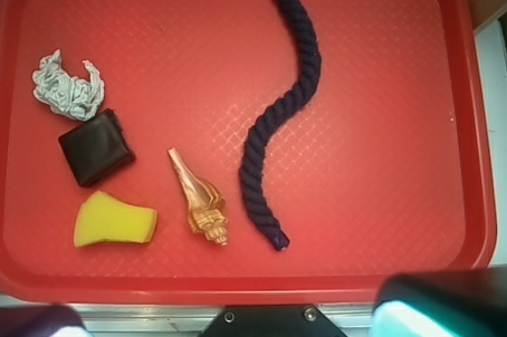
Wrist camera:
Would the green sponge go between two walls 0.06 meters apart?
yes
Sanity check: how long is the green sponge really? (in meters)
0.058
